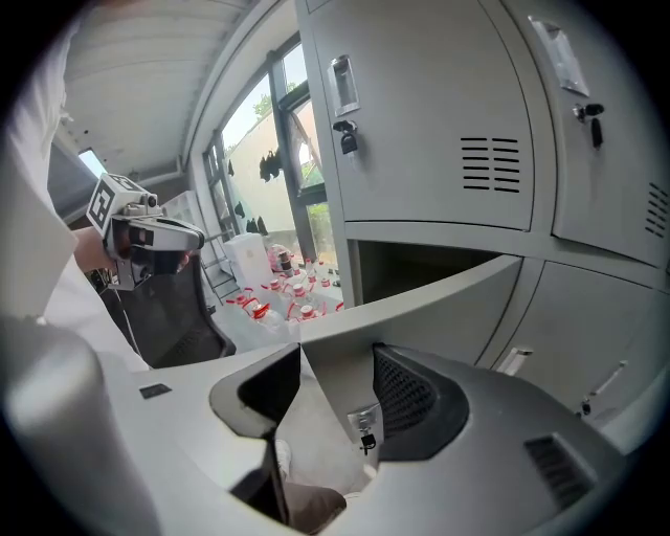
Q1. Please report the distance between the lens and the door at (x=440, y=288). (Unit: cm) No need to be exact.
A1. 11 cm

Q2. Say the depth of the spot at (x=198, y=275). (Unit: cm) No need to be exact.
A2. 54 cm

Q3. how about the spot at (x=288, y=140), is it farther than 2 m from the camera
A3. No

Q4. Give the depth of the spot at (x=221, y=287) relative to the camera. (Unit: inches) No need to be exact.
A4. 87 in

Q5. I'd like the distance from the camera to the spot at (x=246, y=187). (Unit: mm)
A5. 1745 mm

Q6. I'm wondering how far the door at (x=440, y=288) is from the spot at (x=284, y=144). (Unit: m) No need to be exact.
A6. 1.49 m

